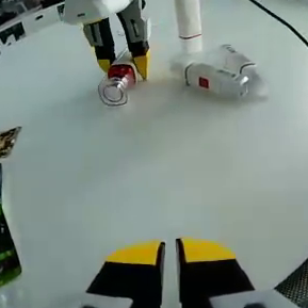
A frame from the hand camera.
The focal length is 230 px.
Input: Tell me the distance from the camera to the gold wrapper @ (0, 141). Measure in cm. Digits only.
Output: 29.2
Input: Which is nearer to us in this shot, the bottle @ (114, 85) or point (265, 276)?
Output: point (265, 276)
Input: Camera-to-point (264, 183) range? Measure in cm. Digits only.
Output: 18.4
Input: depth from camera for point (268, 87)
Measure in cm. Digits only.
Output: 27.6
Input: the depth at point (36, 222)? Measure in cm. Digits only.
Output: 19.4
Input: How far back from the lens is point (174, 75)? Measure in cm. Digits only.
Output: 32.8
